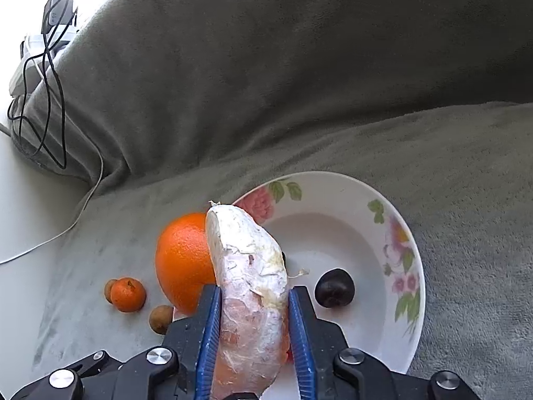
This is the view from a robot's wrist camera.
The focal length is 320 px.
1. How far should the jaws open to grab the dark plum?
Around 2.4 cm
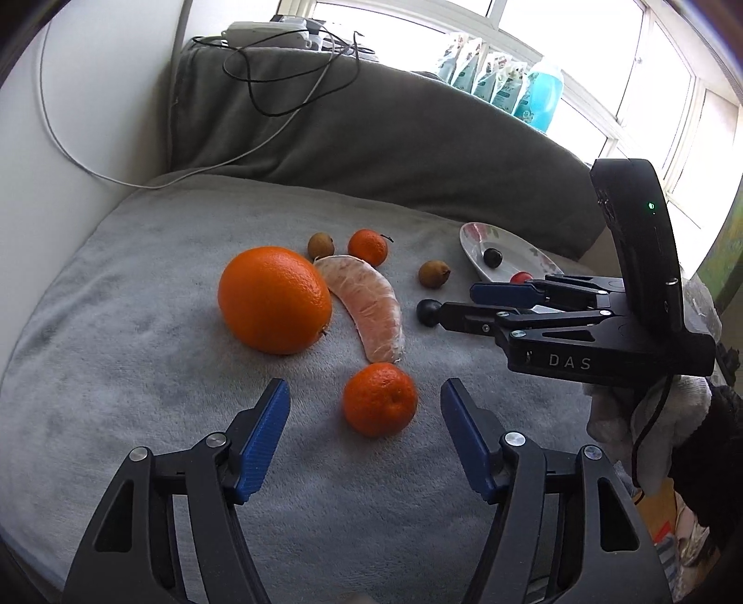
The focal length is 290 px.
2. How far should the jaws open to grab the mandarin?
Around 4.1 cm
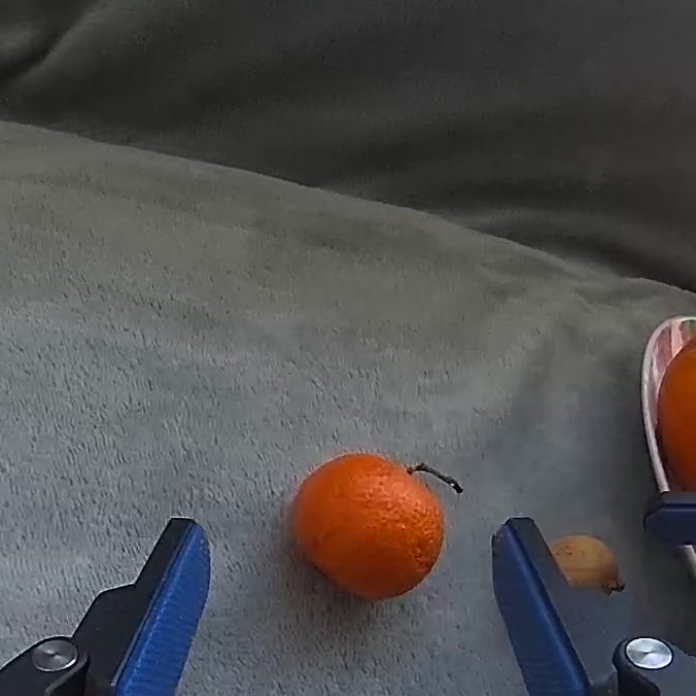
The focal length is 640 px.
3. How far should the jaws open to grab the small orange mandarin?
Around 3.7 cm
